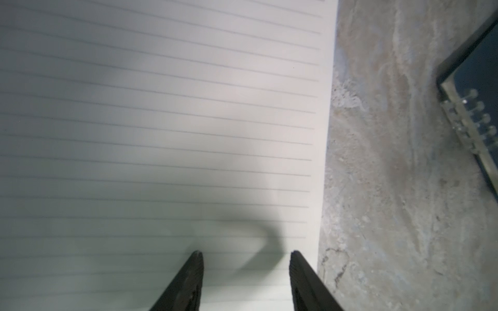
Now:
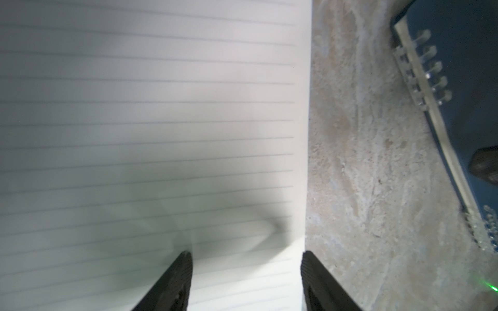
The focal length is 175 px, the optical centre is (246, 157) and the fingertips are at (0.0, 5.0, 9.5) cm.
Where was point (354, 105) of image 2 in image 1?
[410, 149]
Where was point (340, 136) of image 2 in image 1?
[400, 176]
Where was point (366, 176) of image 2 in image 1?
[424, 213]
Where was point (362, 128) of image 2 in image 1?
[419, 169]
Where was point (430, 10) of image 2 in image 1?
[475, 72]
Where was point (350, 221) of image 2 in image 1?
[413, 257]
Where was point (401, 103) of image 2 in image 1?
[451, 147]
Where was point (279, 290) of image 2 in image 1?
out of view
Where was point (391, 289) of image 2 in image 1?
out of view
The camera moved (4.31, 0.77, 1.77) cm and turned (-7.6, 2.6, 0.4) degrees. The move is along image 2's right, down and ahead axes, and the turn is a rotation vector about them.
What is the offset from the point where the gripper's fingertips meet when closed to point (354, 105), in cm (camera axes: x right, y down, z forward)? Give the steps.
In image 1: (410, 149)
Lens distortion: small
Without the rotation = (410, 149) rotated by (7.6, -2.6, -0.4) degrees = (398, 125)
Parallax in x = 398 - 354 = 44 px
Pixels from centre = 398 - 246 = 152 px
Depth = (focal length × move right - pixels from centre × move ahead) / parallax = (175 × 4.31 - 152 × 1.77) / 44 = (754.25 - 269.04) / 44 = 485.21 / 44 = 11.0 cm
Right of the camera ≈ 6.8 cm
Down from the camera ≈ -3.1 cm
Offset = (right, down, depth) - fingertips = (6.8, -3.1, 11.0) - (0.0, 5.0, 9.5) = (6.8, -8.1, 1.5) cm
Between the fingers? no
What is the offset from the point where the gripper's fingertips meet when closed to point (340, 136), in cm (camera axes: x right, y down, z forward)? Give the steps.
In image 1: (400, 176)
Lens distortion: small
Without the rotation = (400, 176) rotated by (7.6, -2.6, -0.4) degrees = (386, 151)
Parallax in x = 386 - 340 = 46 px
Pixels from centre = 386 - 246 = 140 px
Depth = (focal length × move right - pixels from centre × move ahead) / parallax = (175 × 4.31 - 140 × 1.77) / 46 = (754.25 - 247.8) / 46 = 506.45 / 46 = 11.0 cm
Right of the camera ≈ 6.0 cm
Down from the camera ≈ -1.2 cm
Offset = (right, down, depth) - fingertips = (6.0, -1.2, 11.0) - (0.0, 5.0, 9.5) = (6.0, -6.2, 1.5) cm
Between the fingers? no
